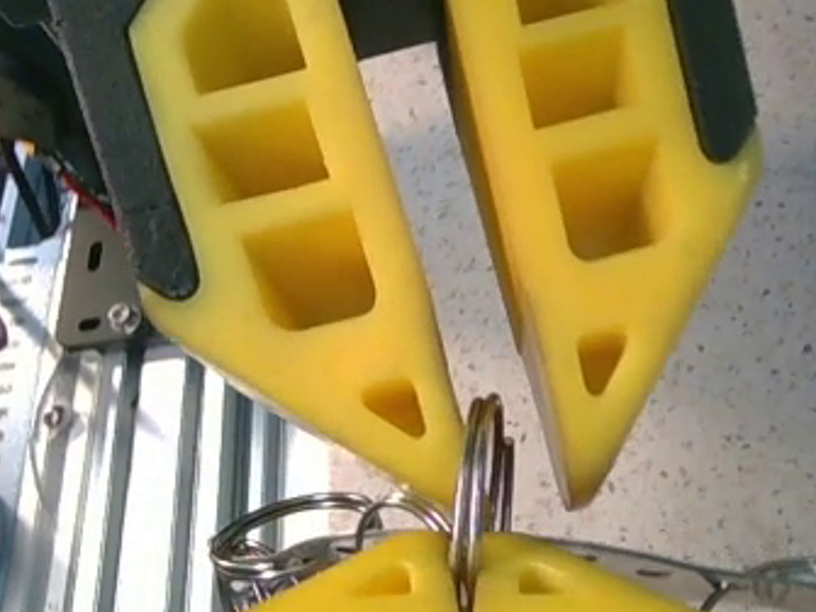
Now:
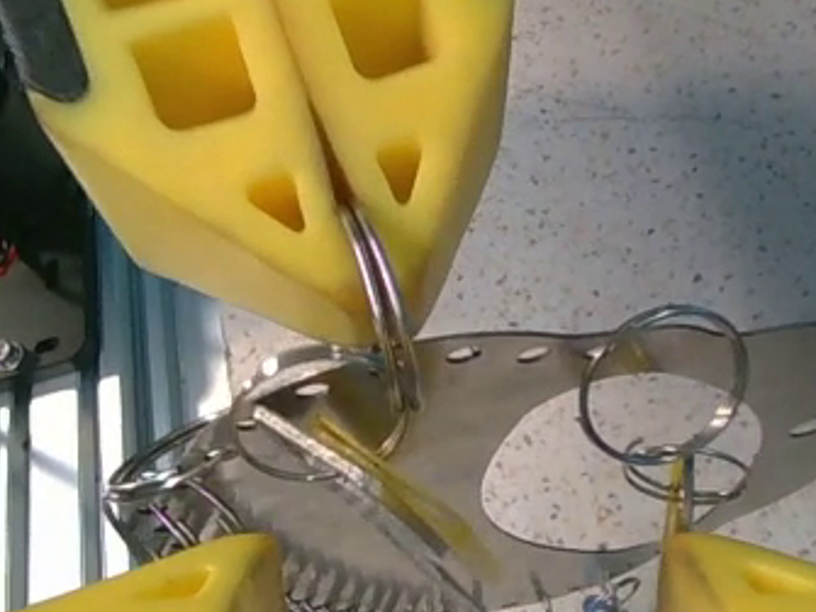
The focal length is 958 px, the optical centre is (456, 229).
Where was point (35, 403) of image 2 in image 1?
[146, 367]
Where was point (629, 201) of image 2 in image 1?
[748, 256]
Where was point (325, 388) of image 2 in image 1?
moved
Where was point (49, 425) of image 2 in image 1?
[157, 389]
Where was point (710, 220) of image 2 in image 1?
out of view
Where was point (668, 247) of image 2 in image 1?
[782, 311]
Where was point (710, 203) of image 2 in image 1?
out of view
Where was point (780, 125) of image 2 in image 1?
out of view
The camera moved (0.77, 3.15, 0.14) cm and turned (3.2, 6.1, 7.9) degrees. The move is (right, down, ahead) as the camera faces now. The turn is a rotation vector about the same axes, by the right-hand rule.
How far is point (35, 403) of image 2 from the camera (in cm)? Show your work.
In image 1: (146, 367)
Lens distortion: small
With the camera's turn undone = (146, 367) rotated by (-3.2, -6.1, -7.9) degrees = (52, 480)
Parallax in y = 480 − 403 = 77 px
Pixels from centre = 480 − 229 = 251 px
Depth = (focal length × move down − pixels from centre × move ahead) / parallax = (958 × 3.15 − 251 × 0.14) / 77 = (3017.7 − 35.14) / 77 = 2982.56 / 77 = 38.7 cm
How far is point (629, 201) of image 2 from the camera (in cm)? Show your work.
In image 1: (748, 256)
Lens distortion: small
With the camera's turn undone = (748, 256) rotated by (-3.2, -6.1, -7.9) degrees = (645, 276)
Parallax in y = 276 − 201 = 75 px
Pixels from centre = 276 − 229 = 47 px
Depth = (focal length × move down − pixels from centre × move ahead) / parallax = (958 × 3.15 − 47 × 0.14) / 75 = (3017.7 − 6.58) / 75 = 3011.12 / 75 = 40.1 cm
